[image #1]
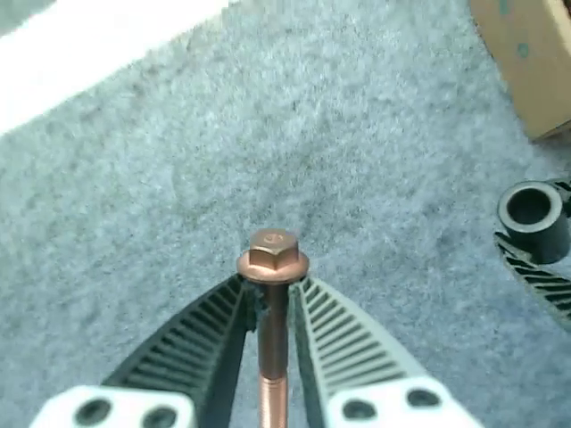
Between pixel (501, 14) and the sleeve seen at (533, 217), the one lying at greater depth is pixel (501, 14).
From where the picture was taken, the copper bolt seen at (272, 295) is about 11.2 centimetres away.
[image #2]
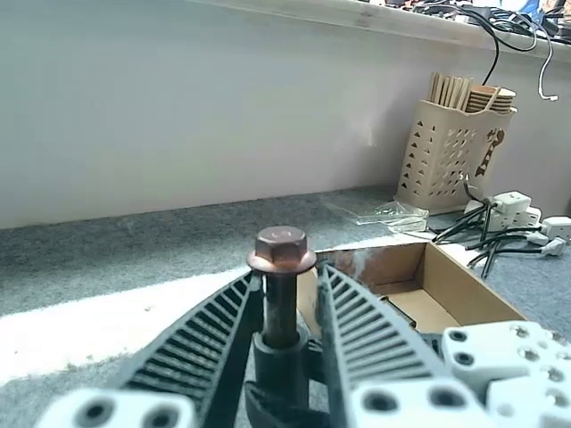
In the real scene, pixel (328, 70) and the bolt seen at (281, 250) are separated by 47.2 centimetres, point to point.
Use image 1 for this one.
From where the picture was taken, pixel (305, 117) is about 21.5 centimetres away.
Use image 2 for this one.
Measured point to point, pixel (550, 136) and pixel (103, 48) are 87.1 centimetres apart.
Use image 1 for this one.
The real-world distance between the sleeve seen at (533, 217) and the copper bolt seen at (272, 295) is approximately 8.9 centimetres.
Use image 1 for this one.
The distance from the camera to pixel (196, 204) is 21.8 centimetres.
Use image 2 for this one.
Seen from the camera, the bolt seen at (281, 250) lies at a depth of 11.6 centimetres.
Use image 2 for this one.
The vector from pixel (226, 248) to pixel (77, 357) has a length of 18.9 centimetres.
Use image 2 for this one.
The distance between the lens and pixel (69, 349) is 29.3 centimetres.
